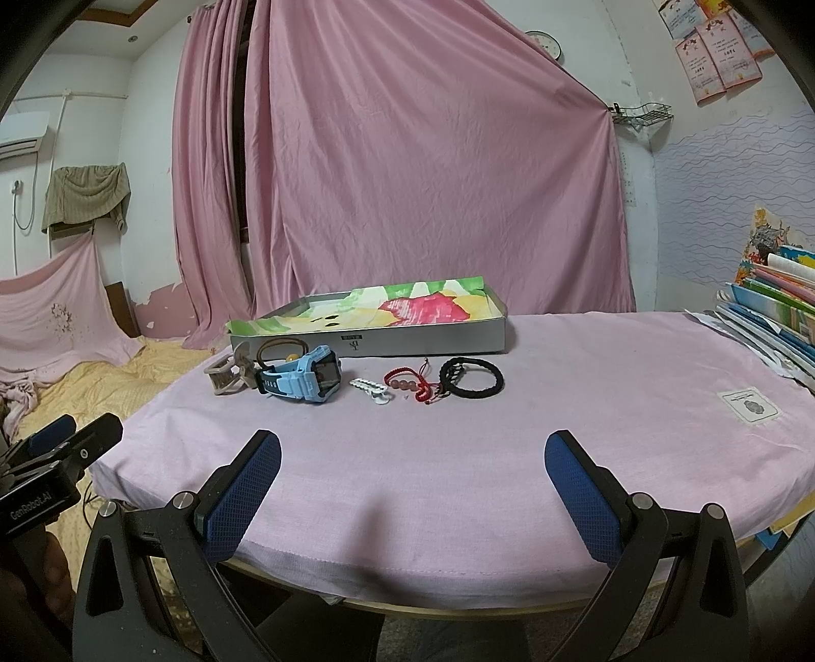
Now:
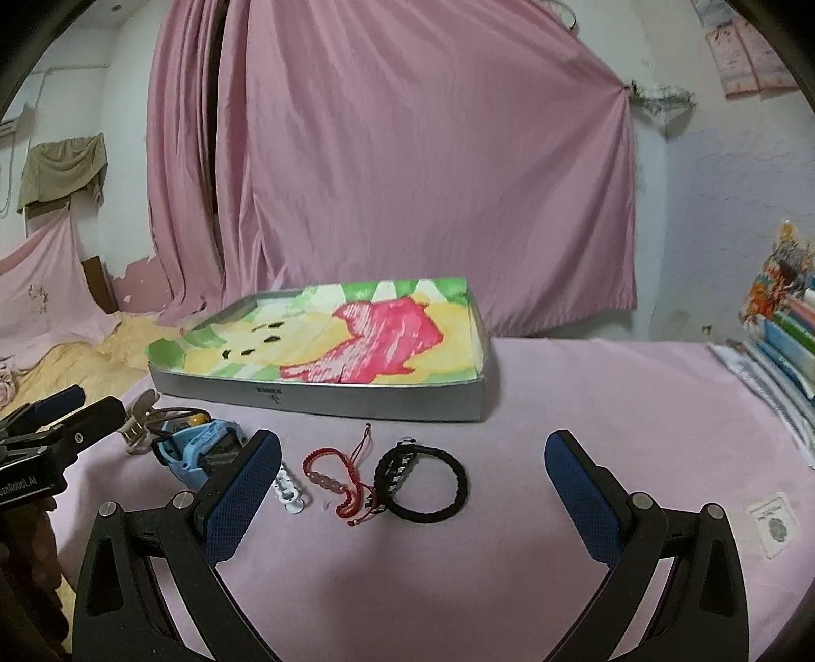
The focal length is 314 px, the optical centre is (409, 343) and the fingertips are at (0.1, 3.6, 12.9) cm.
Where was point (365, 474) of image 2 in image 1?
[431, 380]
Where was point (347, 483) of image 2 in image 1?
[420, 383]
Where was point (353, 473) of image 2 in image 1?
[422, 380]
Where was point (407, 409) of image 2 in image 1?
[453, 343]
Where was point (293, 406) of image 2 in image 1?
[367, 351]
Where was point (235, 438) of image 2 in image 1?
[334, 359]
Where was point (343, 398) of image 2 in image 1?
[408, 338]
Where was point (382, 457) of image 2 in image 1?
[441, 367]
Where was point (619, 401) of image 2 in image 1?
[606, 342]
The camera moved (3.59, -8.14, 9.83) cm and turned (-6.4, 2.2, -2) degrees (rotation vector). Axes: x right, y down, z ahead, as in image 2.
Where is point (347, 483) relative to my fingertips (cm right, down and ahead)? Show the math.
Match in image 1: (420, 383)
Lens distortion: too large to triangulate
Depth ≈ 18.1 cm
Right of the camera ≈ -3.9 cm
Down from the camera ≈ 8.8 cm
Offset = (right, down, depth) − fingertips = (-3.9, 8.8, 18.1) − (0.1, 3.6, 12.9) = (-4.0, 5.2, 5.2) cm
Would closing now pinch that exact spot? no
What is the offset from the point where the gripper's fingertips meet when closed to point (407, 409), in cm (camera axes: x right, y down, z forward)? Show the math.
Match in image 1: (453, 343)
Lens distortion: small
Corrected for the turn = (453, 343) rotated by (6.4, -2.2, 2) degrees = (442, 309)
Disparity in y = 309 − 409 = -100 px
Pixels from centre = 309 − 343 = -34 px
Depth = (focal length × move down − pixels from centre × move ahead) ÷ disparity = (314 × (-8.14) − (-34) × 9.83) ÷ (-100) = (-2555.96 − (-334.22)) ÷ (-100) = -2221.74 ÷ (-100) = 22.2 cm
Right of the camera = (x − centre x) × depth ÷ focal length = (407 − 409) × 22.2 ÷ 314 = -0.1 cm
Down from the camera = (y − centre y) × depth ÷ focal length = (409 − 343) × 22.2 ÷ 314 = 4.7 cm
Offset = (right, down, depth) − fingertips = (-0.1, 4.7, 22.2) − (0.1, 3.6, 12.9) = (-0.2, 1.1, 9.3) cm
Would closing now pinch that exact spot? no
